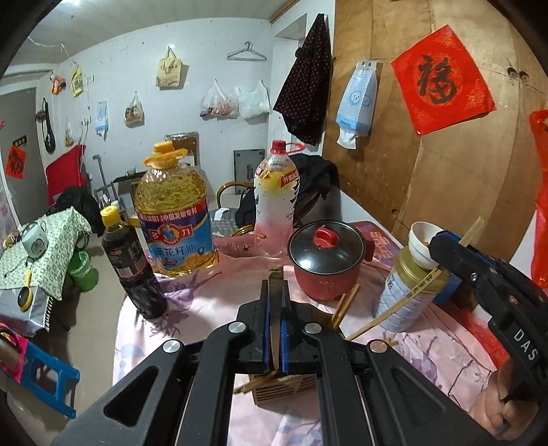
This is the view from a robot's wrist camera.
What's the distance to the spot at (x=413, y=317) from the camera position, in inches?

The camera is 14.5 in from the spot at (x=413, y=317).

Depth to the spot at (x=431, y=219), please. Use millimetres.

The camera is 553 mm from the spot at (x=431, y=219).

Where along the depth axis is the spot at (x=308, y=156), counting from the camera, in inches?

About 41.3 in.

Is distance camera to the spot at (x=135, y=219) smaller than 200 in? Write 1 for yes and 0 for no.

1

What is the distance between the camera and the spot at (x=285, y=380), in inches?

The camera is 9.1 in from the spot at (x=285, y=380).

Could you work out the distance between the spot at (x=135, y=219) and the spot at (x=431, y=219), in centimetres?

240.1 cm

